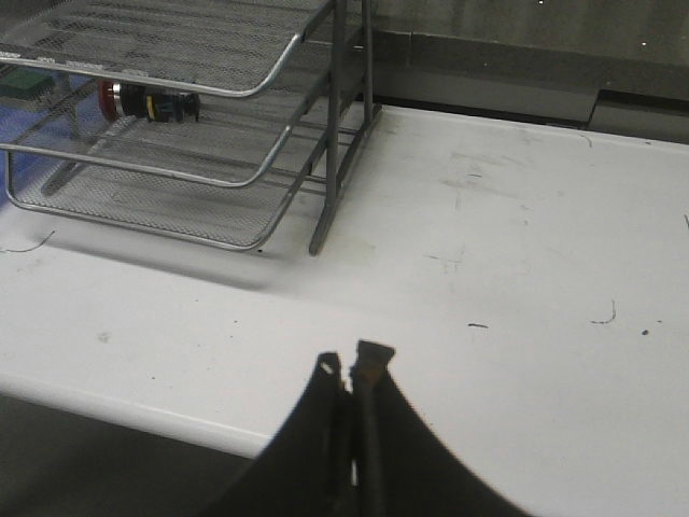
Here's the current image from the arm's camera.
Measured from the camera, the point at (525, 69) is 60.5 centimeters away.
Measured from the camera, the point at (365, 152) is 60.4 centimeters away.
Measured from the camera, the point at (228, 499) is 6.5 centimeters away.
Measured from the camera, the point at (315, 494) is 6.5 centimeters away.
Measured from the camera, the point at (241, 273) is 45.7 centimeters away.
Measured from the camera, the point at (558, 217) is 52.4 centimeters away.
